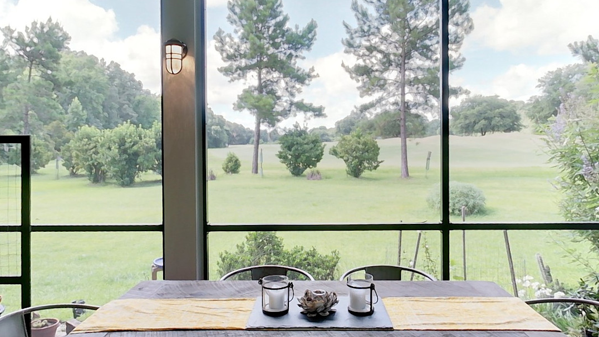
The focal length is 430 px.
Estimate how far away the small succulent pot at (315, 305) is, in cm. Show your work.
Edge pixels: (297, 303), (337, 303)
Real size ≈ 17.1 cm
Size in the image = 337 - 297 = 40 px
Depth = focal length * real size / size in the image = 430 * 17.1 / 40 = 183.8 cm
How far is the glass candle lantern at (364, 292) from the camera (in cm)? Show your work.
Edge pixels: (367, 274), (367, 315)
Real size ≈ 18.1 cm
Size in the image = 315 - 274 = 41 px
Depth = focal length * real size / size in the image = 430 * 18.1 / 41 = 189.8 cm
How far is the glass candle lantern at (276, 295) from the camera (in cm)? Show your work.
Edge pixels: (277, 274), (277, 316)
Real size ≈ 18.1 cm
Size in the image = 316 - 274 = 42 px
Depth = focal length * real size / size in the image = 430 * 18.1 / 42 = 185.3 cm
